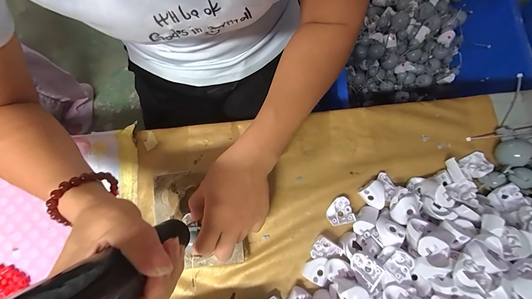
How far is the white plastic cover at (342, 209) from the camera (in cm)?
31.1
